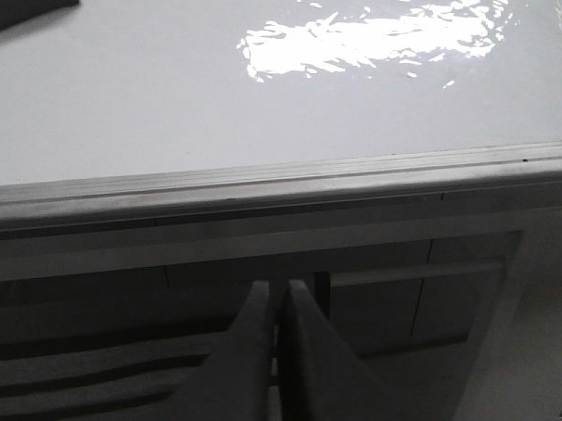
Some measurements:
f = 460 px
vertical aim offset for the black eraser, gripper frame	7.6 cm up
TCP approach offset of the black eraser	15.9 cm
